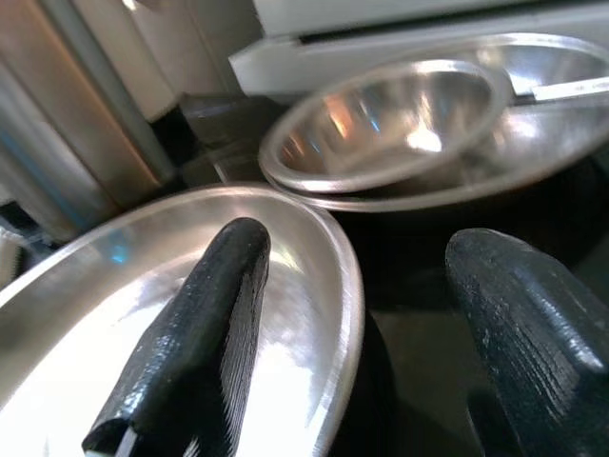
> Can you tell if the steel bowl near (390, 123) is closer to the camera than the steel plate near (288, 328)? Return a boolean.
false
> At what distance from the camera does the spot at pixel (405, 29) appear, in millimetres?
340 mm
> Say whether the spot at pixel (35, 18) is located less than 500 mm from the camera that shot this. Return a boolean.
true
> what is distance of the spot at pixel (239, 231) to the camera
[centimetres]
8.7 cm
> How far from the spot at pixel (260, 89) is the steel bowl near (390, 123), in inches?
13.6 in
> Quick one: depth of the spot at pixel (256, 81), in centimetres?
52.4 cm
